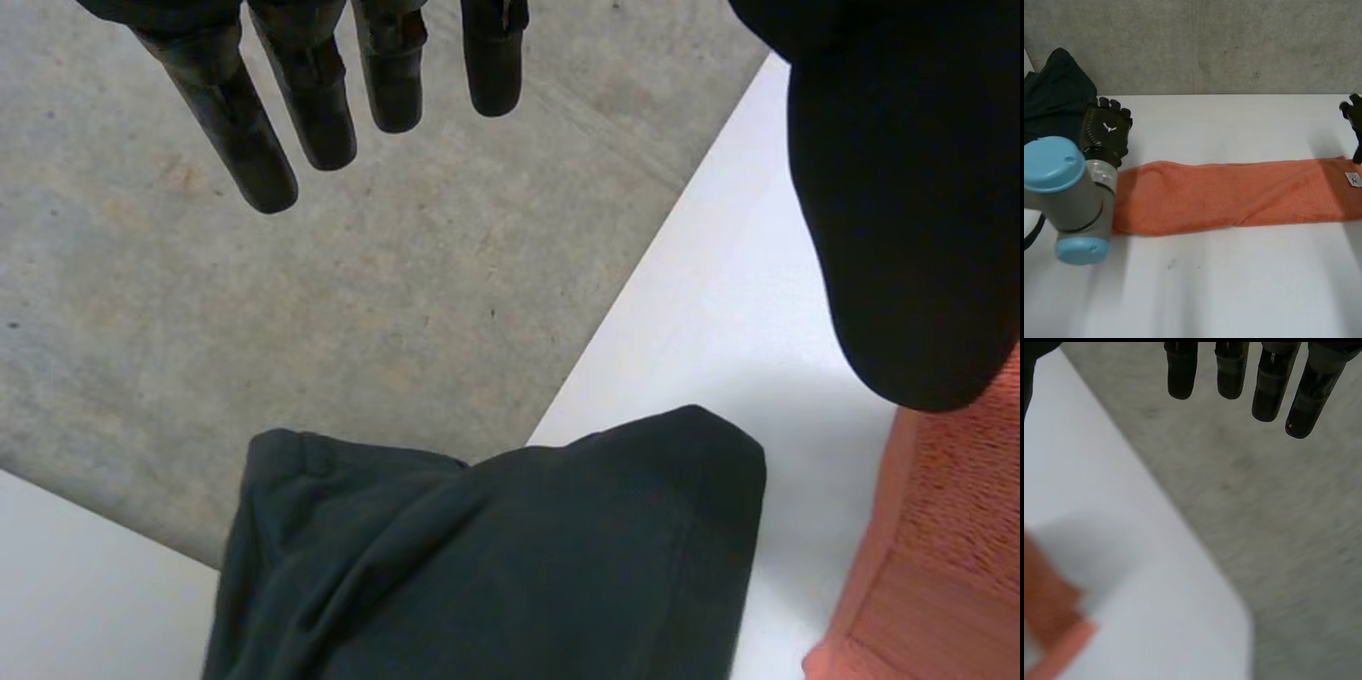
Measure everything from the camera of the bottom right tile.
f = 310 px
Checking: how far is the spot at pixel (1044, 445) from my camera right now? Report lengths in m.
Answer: Roughly 0.35 meters
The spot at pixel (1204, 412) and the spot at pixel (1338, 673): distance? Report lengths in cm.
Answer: Roughly 56 centimeters
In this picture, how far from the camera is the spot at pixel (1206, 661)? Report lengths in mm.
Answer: Roughly 382 millimeters
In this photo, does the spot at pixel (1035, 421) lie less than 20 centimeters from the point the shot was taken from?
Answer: No
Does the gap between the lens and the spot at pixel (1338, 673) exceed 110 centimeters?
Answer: No
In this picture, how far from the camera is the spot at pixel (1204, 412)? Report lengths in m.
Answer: Roughly 0.56 meters
